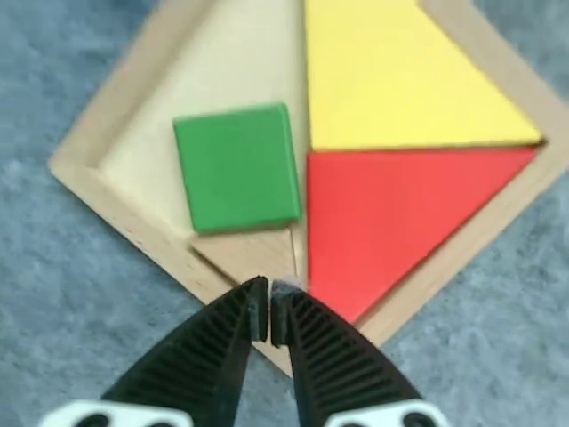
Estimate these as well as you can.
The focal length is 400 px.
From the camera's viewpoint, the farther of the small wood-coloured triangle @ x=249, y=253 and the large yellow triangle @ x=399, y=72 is the small wood-coloured triangle.
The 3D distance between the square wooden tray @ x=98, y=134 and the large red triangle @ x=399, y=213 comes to 4 in.
